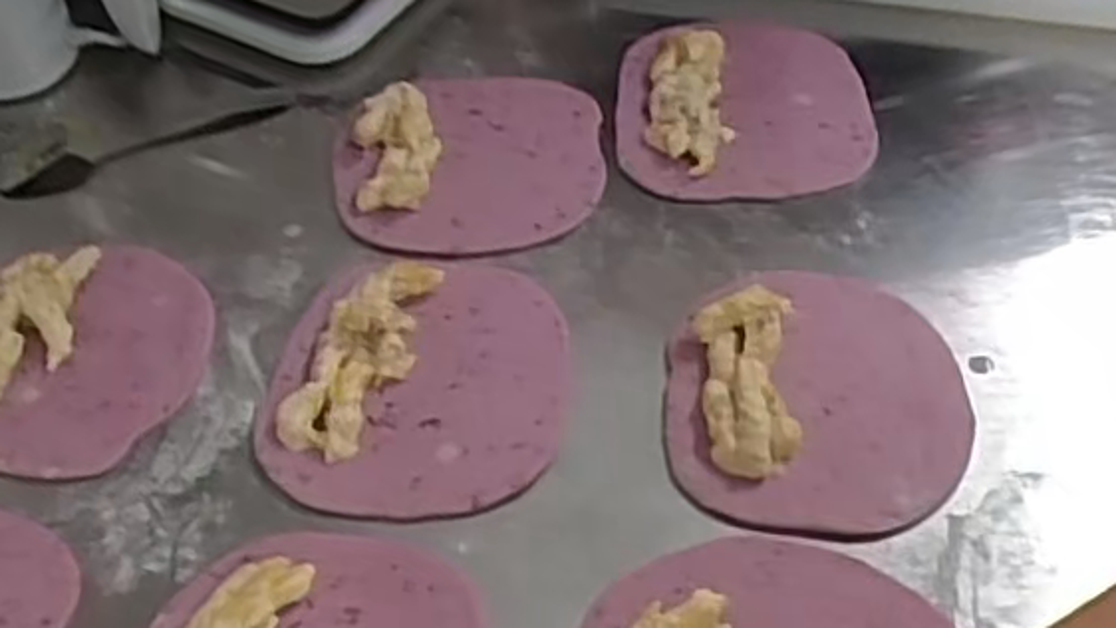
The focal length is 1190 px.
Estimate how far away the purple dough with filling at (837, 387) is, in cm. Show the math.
Opposite edges: (662, 410), (972, 410)
True size: about 13.4 cm
Size in the image = 972 - 662 = 310 px
Depth = focal length * true size / size in the image = 1190 * 13.4 / 310 = 51.4 cm
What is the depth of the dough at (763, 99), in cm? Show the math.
Opposite edges: (613, 119), (875, 119)
True size: about 14.1 cm
Size in the image = 875 - 613 = 262 px
Depth = focal length * true size / size in the image = 1190 * 14.1 / 262 = 64.0 cm
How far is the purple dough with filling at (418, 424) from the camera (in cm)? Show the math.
Opposite edges: (257, 410), (563, 410)
True size: about 13.5 cm
Size in the image = 563 - 257 = 306 px
Depth = focal length * true size / size in the image = 1190 * 13.5 / 306 = 52.5 cm
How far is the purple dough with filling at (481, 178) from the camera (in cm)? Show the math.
Opposite edges: (332, 166), (606, 166)
True size: about 14.3 cm
Size in the image = 606 - 332 = 274 px
Depth = focal length * true size / size in the image = 1190 * 14.3 / 274 = 62.1 cm
